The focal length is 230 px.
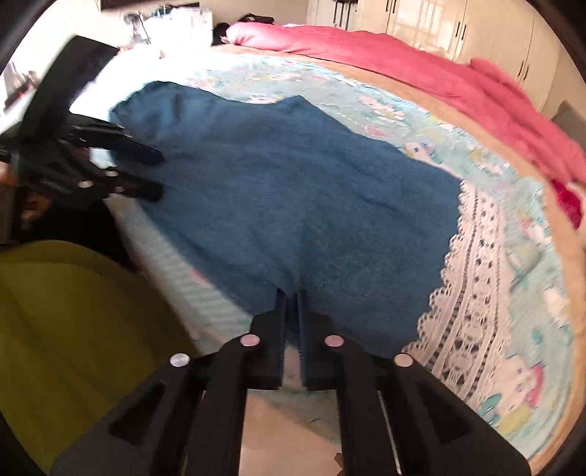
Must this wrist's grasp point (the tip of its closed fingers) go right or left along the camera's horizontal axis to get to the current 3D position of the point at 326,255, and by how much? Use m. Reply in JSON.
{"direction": "right", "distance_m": 0.020}

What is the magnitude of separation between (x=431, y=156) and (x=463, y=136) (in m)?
0.20

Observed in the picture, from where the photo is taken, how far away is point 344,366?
0.06 metres

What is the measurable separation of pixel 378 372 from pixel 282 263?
0.08 meters

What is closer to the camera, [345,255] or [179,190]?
[345,255]

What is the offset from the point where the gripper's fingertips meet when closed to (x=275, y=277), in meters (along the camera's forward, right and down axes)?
(0.000, -0.010, -0.015)

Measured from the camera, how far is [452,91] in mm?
496

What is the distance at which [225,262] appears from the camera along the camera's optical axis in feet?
0.46

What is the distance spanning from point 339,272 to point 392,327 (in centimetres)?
4.6

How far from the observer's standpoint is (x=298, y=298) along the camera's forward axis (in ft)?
0.36

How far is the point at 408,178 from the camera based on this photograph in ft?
0.56

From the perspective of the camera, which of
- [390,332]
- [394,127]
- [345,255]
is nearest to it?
[390,332]

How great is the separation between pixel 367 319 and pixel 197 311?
114 millimetres

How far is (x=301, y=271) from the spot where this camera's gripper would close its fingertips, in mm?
20

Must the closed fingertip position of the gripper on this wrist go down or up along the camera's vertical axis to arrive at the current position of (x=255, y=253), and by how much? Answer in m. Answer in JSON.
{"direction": "up", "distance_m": 0.029}

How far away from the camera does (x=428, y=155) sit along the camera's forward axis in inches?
9.65

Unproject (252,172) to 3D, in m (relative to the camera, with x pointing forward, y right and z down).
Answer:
(0.171, -0.031, -0.055)

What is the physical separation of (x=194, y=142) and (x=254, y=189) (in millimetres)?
99

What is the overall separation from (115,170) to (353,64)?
2.655 feet

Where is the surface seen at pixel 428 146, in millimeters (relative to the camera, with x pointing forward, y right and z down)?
(262, 202, -138)

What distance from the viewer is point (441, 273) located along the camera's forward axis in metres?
0.13

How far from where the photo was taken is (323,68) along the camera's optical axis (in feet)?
1.52

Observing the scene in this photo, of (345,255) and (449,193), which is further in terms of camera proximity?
(449,193)

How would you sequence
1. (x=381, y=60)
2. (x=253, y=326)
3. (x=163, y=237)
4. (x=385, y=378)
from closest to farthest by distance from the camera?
(x=385, y=378), (x=253, y=326), (x=163, y=237), (x=381, y=60)

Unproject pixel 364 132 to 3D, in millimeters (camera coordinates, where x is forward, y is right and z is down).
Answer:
(262, 98, -145)

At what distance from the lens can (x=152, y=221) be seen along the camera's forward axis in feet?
0.55
